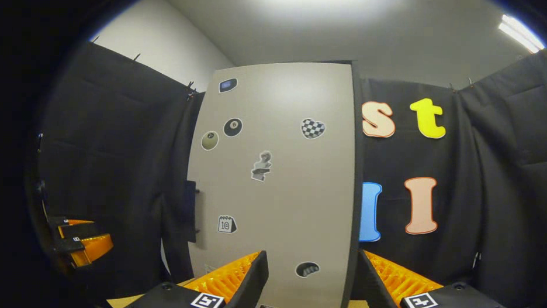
<question>Checking: how far is the point at 412,286 from my camera right now? Roughly is fine. Tell me briefly.</question>
<answer>5 cm.</answer>
<question>How far is the point at 250,194 from where the picture was taken? Roughly is fine. Tell me briefly.</question>
<answer>I'd estimate 29 cm.</answer>
<question>Distance between the point at 322,137 and the point at 260,82 please
Roughly is fine. Tell me briefly.</question>
<answer>About 18 cm.</answer>
<question>From this vantage point, how far off is the point at 260,82? Roughly is fine. Tell me briefly.</question>
<answer>Roughly 35 cm from the viewpoint.</answer>
<question>does the camera sit more than 10 cm from the point at 221,216
(Y/N)</question>
<answer>Y</answer>
<question>Tell me which of the point at 216,132 and the point at 322,137 sits nearer to the lens. Tell me briefly.</question>
<answer>The point at 322,137.</answer>
